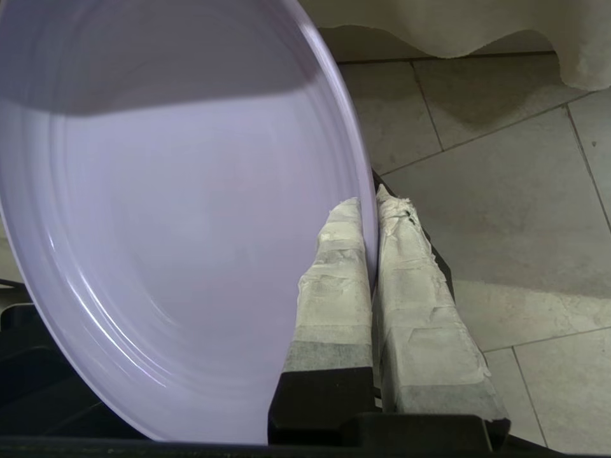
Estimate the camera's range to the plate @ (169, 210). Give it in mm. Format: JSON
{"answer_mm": 198}
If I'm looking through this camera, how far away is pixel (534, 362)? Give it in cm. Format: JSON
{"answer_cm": 61.0}
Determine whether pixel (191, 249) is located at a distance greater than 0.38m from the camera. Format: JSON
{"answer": false}
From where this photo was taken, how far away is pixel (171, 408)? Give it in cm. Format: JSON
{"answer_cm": 19.3}
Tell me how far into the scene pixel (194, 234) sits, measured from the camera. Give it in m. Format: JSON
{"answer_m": 0.193}
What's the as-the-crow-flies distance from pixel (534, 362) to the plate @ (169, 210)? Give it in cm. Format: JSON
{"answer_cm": 62.6}
